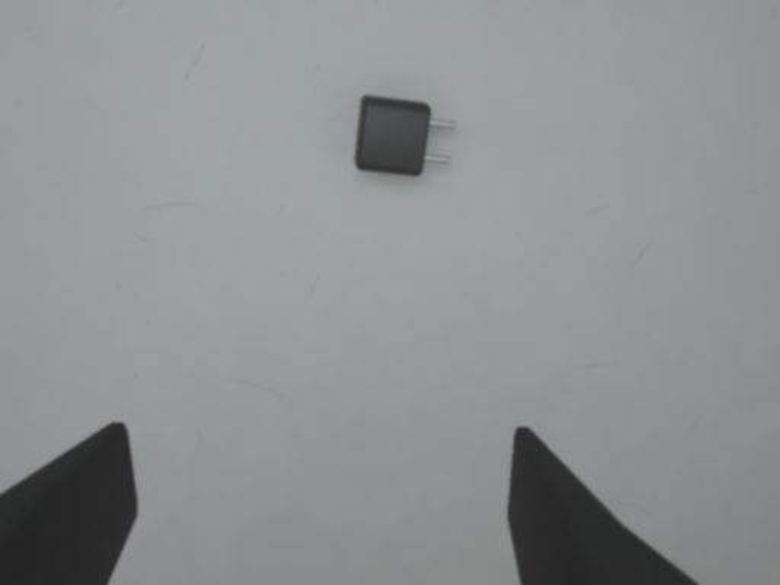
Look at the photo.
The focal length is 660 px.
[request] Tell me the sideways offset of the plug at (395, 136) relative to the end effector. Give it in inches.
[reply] right by 0.6 in
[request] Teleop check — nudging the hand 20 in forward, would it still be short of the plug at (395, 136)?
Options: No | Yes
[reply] No
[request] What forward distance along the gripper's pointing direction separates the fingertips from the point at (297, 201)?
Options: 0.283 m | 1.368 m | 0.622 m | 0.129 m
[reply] 0.283 m
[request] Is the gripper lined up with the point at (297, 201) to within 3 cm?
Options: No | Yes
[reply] No
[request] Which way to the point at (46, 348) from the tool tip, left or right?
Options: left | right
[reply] left
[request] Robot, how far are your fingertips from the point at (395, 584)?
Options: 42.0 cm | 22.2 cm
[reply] 42.0 cm
